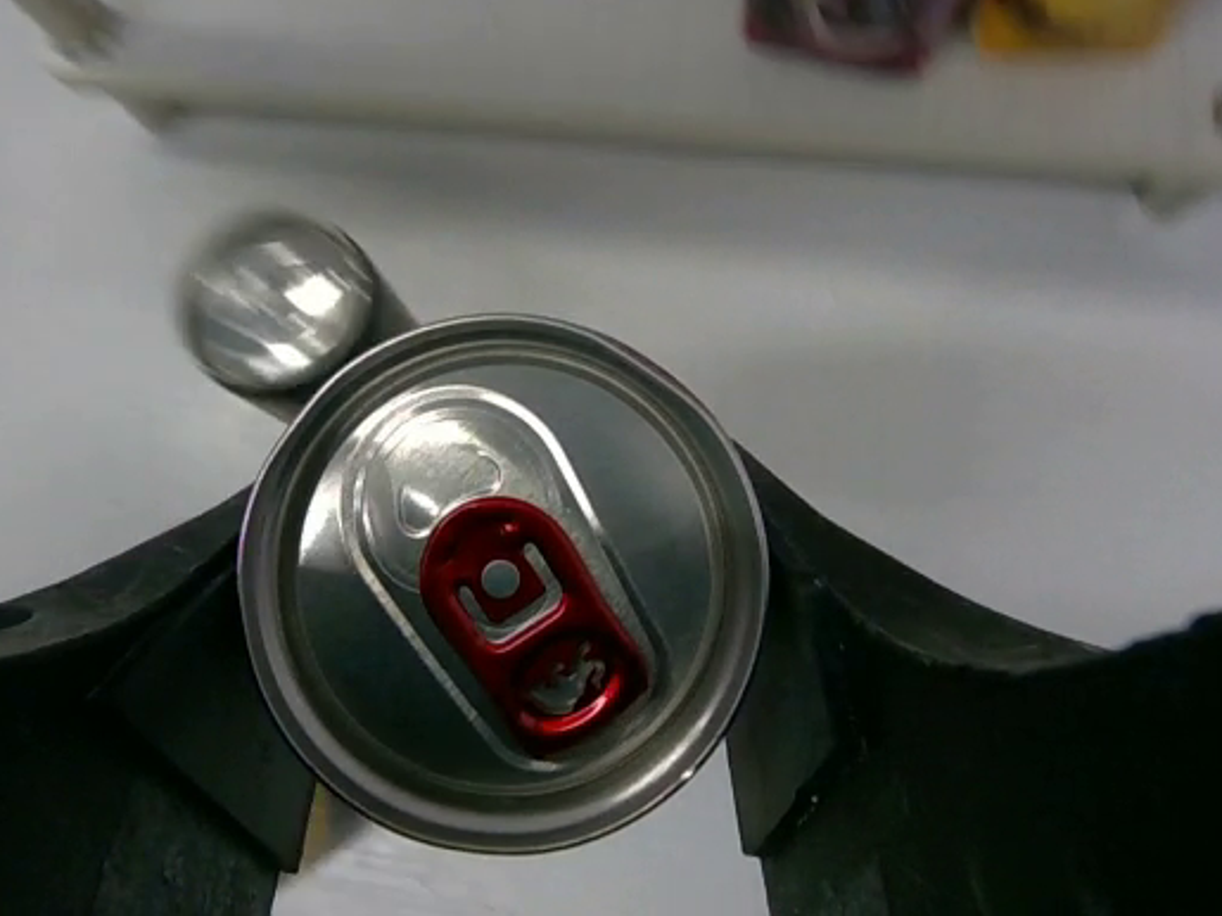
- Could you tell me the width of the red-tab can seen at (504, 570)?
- 0.054 metres
